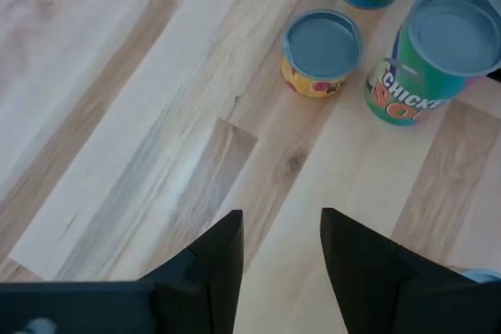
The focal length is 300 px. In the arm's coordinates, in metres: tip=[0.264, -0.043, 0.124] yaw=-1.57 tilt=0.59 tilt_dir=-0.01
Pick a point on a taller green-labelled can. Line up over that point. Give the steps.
Taller green-labelled can: pixel (454, 43)
Where the gripper would land: (265, 234)
Error right in the image ≈ 0.117 m
Error up in the image ≈ 0.117 m
Image right, in the arm's axes = (cos(yaw), sin(yaw)) = (cos(-1.57), sin(-1.57)) = (0.001, -1.000)
Image up, in the arm's axes = (-sin(yaw), cos(yaw)) = (1.000, 0.001)
Move = error right · image right + error up · image up = 0.117 · (0.001, -1.000) + 0.117 · (1.000, 0.001) = (0.117, -0.117) m
New position = tip + move = (0.264, -0.043) + (0.117, -0.117) = (0.381, -0.160) m
Distance to move = √(0.117² + (-0.117)²) = 0.165 m
Lined up before the move (within 0.02 m)? 0.165 ≥ 0.02, so no
